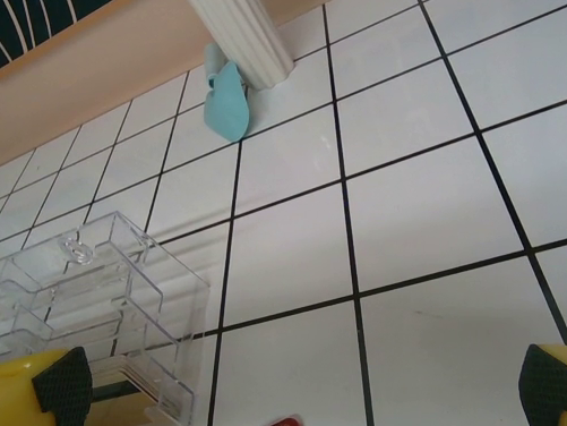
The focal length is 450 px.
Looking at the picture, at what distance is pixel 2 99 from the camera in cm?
68.9

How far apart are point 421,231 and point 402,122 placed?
0.343 feet

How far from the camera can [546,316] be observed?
21.4 cm

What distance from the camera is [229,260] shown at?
346 mm

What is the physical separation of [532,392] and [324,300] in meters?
0.196

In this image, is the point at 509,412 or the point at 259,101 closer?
the point at 509,412

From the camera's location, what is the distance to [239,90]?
0.436 metres

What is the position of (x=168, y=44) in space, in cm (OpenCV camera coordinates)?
(-15.7, -22.9, 60.8)

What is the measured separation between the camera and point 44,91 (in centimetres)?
67.3

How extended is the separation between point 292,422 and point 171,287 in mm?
159

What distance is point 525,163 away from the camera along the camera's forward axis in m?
0.269

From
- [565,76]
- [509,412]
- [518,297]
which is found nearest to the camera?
[509,412]

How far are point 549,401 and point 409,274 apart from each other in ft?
0.599

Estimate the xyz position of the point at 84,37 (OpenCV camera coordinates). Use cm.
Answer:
(-27.2, -23.9, 61.0)

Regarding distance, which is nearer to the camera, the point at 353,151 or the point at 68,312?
the point at 353,151

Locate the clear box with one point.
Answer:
[57,304]

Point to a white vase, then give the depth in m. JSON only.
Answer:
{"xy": [232, 8], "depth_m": 0.404}

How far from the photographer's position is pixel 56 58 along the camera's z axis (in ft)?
2.079

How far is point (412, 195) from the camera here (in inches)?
11.69
